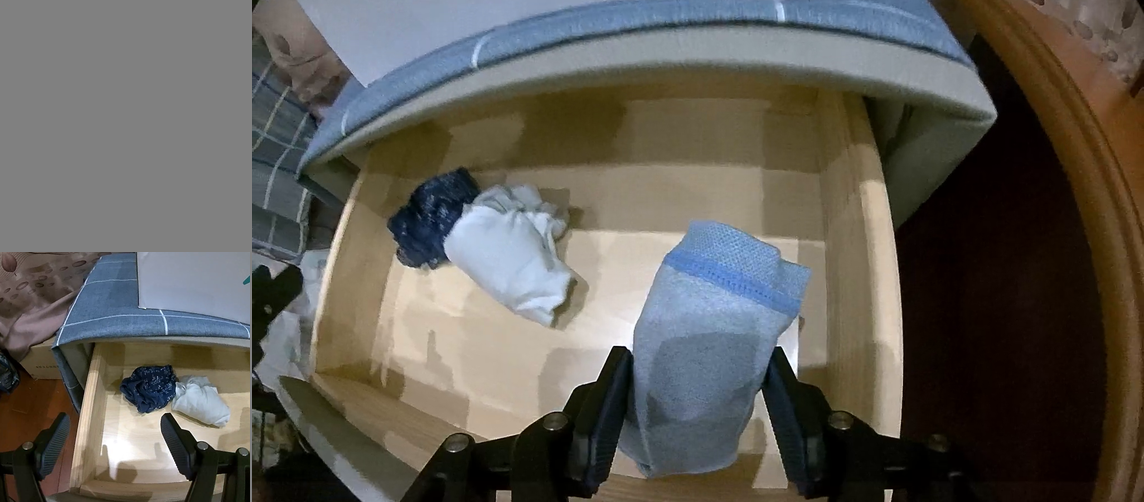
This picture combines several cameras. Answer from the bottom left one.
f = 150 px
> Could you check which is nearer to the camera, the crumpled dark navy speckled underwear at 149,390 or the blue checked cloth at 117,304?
The blue checked cloth.
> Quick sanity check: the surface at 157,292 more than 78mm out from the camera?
Yes.
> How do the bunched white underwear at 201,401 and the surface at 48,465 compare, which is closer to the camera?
The surface at 48,465.
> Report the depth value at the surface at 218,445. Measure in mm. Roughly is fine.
219mm.
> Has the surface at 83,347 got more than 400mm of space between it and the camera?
No.
